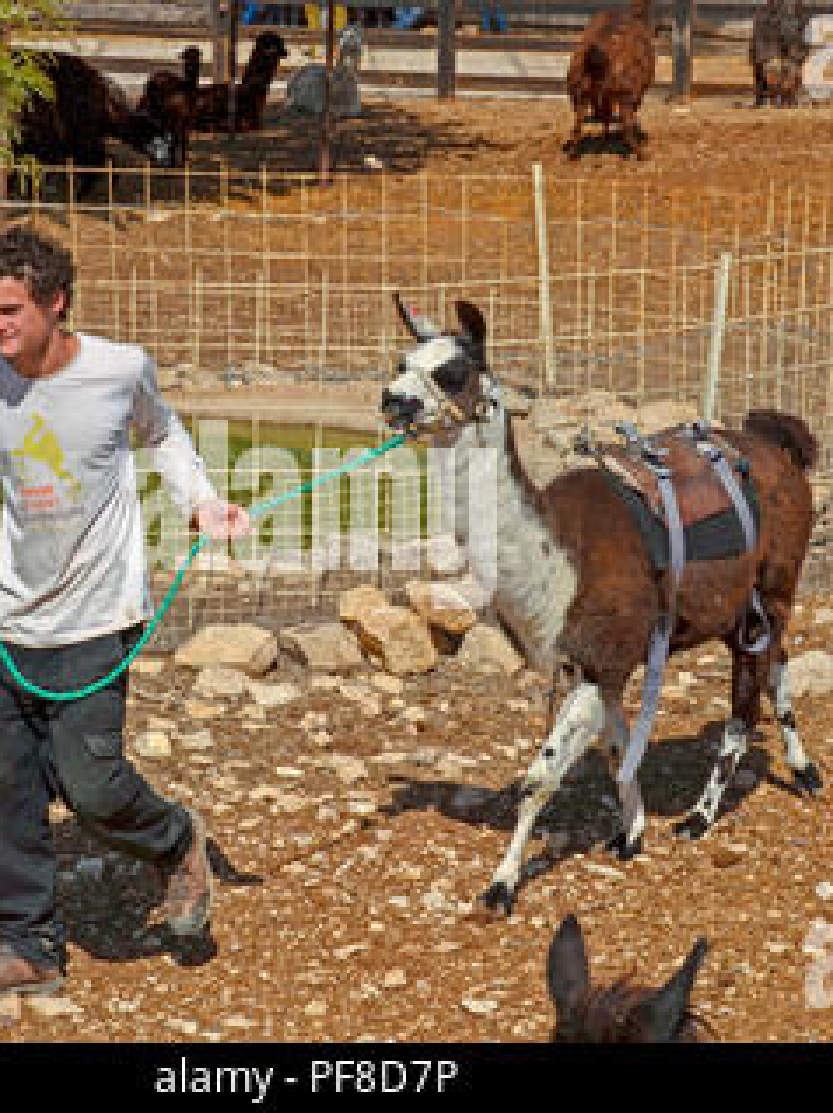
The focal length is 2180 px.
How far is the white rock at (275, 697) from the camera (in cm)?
836.7
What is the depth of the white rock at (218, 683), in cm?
839.1
